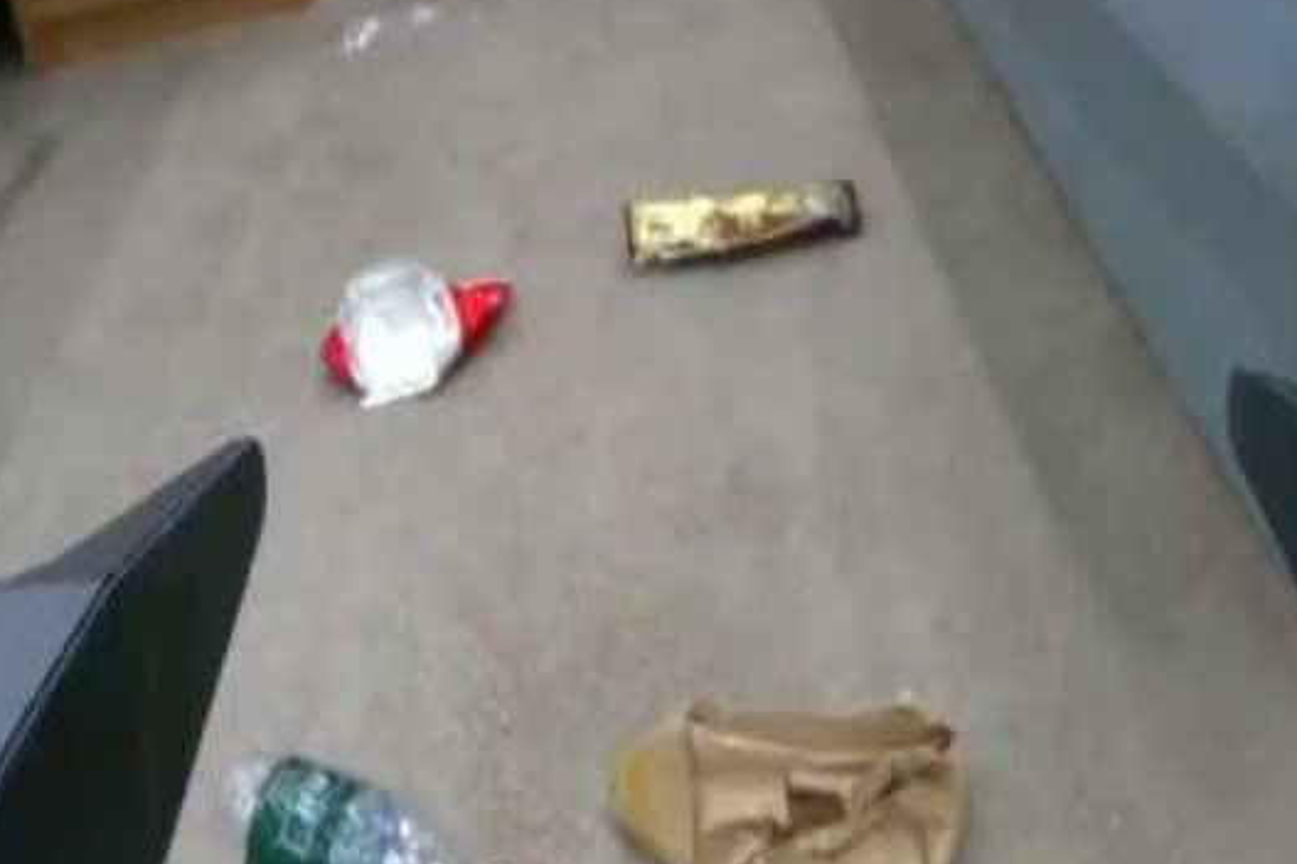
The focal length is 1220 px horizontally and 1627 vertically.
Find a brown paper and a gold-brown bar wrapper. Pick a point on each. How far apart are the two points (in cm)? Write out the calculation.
Brown paper: pixel (847, 801), depth ≈ 59.7 cm
Gold-brown bar wrapper: pixel (682, 227), depth ≈ 105.8 cm
Gap across the image ≈ 24.3 cm
Depth gap = 105.8 - 59.7 = 46.1 cm
Straight-line distance = √(gap across the image² + depth gap²) = √(24.3² + 46.1²) = 52.1 cm
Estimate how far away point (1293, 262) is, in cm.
61.8
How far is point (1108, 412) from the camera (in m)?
0.822
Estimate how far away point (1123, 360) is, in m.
0.856
